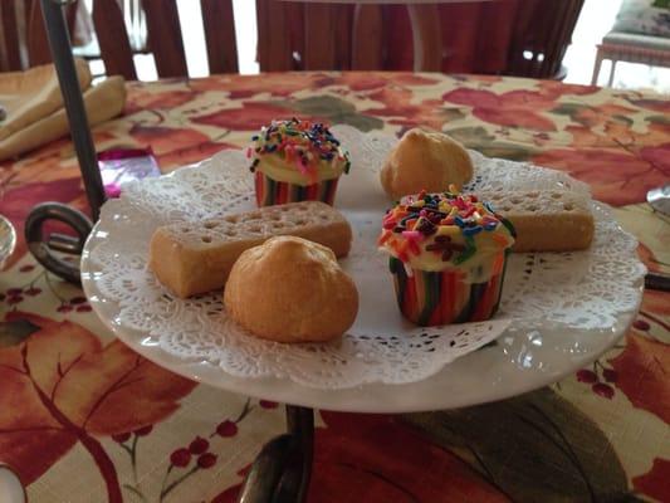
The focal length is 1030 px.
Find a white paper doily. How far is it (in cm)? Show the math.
Position in the image: (380, 315)
Edge pixels: (86, 269), (636, 288)
Apparent span = √((636 − 86)² + (288 − 269)²) = 550 px
Actual span ≈ 19.3 cm
Depth = focal length × actual span / apparent span = 1030 × 19.3 / 550 = 36.1 cm
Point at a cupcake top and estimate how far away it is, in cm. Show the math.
Position in the image: (444, 232)
Edge pixels: (382, 230), (513, 233)
Apparent span = √((513 − 382)² + (233 − 230)²) = 131 px
Actual span ≈ 4.5 cm
Depth = focal length × actual span / apparent span = 1030 × 4.5 / 131 = 35.4 cm
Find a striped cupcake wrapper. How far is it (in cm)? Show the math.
Position in the image: (446, 294)
Edge pixels: (396, 293), (499, 296)
Apparent span = √((499 − 396)² + (296 − 293)²) = 103 px
Actual span ≈ 3.5 cm
Depth = focal length × actual span / apparent span = 1030 × 3.5 / 103 = 35.0 cm
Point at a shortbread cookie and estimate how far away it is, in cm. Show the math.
Position in the image: (233, 237)
Edge pixels: (150, 264), (343, 216)
Apparent span = √((343 − 150)² + (264 − 216)²) = 199 px
Actual span ≈ 7.2 cm
Depth = focal length × actual span / apparent span = 1030 × 7.2 / 199 = 37.3 cm
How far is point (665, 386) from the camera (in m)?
0.38
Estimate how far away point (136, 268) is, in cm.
36.6
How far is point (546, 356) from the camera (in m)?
0.32
